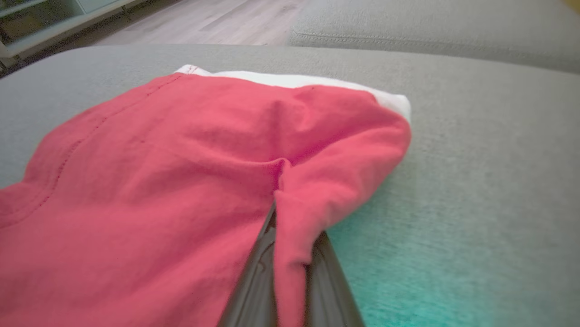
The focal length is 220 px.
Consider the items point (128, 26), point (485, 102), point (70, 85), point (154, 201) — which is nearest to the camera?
point (154, 201)

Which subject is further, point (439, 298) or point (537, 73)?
point (537, 73)

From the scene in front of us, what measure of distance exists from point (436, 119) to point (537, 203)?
0.233ft

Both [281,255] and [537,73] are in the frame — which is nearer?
[281,255]

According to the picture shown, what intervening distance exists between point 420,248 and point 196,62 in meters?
0.270

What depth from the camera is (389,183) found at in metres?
0.116

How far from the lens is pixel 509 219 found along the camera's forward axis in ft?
0.325

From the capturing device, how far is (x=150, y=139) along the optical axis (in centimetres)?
11.6

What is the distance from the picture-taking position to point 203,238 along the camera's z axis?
0.093 m

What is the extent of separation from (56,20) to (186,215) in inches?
88.84

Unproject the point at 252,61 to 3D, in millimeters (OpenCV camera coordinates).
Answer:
(-40, -126, 233)

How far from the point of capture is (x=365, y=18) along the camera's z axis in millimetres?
376

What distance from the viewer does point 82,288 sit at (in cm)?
8.5

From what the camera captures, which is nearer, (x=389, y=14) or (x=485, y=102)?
(x=485, y=102)

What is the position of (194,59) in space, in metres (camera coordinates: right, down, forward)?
(-0.111, -0.141, 0.254)

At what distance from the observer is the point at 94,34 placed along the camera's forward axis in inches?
66.75

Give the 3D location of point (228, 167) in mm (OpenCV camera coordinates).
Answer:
(-29, -6, 104)

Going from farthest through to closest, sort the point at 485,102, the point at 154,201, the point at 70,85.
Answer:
1. the point at 70,85
2. the point at 485,102
3. the point at 154,201

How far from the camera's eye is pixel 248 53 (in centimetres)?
25.5

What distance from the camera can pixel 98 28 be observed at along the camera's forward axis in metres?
1.779

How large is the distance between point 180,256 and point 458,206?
127 millimetres

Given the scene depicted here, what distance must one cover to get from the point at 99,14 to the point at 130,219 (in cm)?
224.5

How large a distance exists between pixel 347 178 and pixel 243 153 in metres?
0.052
